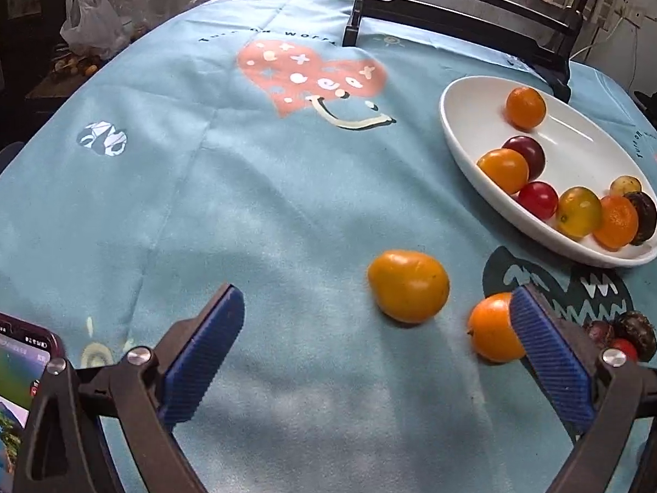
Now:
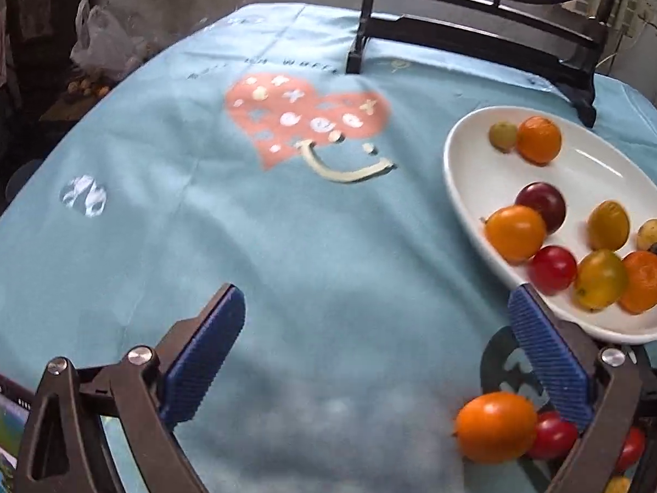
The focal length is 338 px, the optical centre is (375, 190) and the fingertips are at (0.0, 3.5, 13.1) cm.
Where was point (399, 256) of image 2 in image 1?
[405, 188]
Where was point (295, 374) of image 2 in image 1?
[321, 282]
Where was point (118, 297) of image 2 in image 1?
[141, 224]
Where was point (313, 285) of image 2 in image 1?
[332, 209]
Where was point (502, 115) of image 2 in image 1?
[489, 82]
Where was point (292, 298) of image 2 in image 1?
[314, 218]
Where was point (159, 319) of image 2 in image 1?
[187, 240]
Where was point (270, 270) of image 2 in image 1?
[293, 196]
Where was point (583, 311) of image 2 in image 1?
[564, 236]
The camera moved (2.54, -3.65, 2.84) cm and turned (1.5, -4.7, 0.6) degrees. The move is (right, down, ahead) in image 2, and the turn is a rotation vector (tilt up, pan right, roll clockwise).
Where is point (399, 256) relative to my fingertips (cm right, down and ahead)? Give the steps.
Same point in image 1: (405, 188)
Lens distortion: small
With the camera's turn undone = (405, 188) rotated by (-1.5, 4.7, -0.6) degrees = (433, 196)
Shift in y = 196 − 256 = -60 px
Pixels from centre = 196 − 190 = 6 px
Depth = (focal length × move down − pixels from centre × move ahead) / shift = (338 × (-3.65) − 6 × 2.84) / (-60) = (-1233.7 − 17.04) / (-60) = -1250.74 / (-60) = 20.8 cm
Right of the camera = (x − centre x) × depth / focal length = (399 − 375) × 20.8 / 338 = 1.5 cm
Down from the camera = (y − centre y) × depth / focal length = (256 − 190) × 20.8 / 338 = 4.1 cm
Offset = (right, down, depth) − fingertips = (1.5, 4.1, 20.8) − (0.0, 3.5, 13.1) = (1.5, 0.6, 7.7) cm
Between the fingers? no
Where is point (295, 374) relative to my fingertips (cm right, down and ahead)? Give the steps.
Same point in image 1: (321, 282)
Lens distortion: too large to triangulate
Depth ≈ 14.5 cm
Right of the camera ≈ -3.9 cm
Down from the camera ≈ 9.0 cm
Offset = (right, down, depth) − fingertips = (-3.9, 9.0, 14.5) − (0.0, 3.5, 13.1) = (-3.9, 5.5, 1.4) cm
Between the fingers? no
